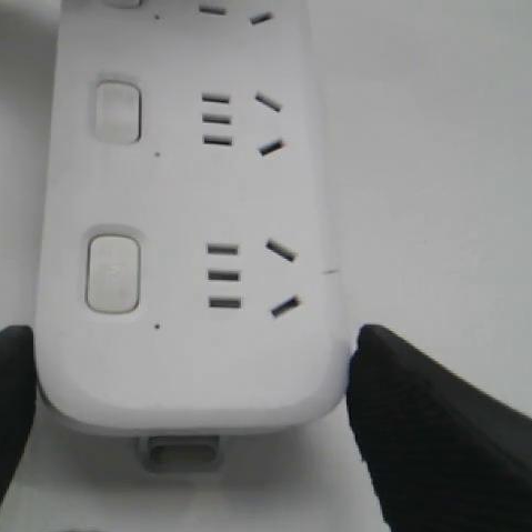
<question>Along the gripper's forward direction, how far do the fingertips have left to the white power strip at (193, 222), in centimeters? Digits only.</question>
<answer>0.7</answer>
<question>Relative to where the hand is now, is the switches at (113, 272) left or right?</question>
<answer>left</answer>
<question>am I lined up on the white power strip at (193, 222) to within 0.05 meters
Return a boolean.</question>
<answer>True</answer>
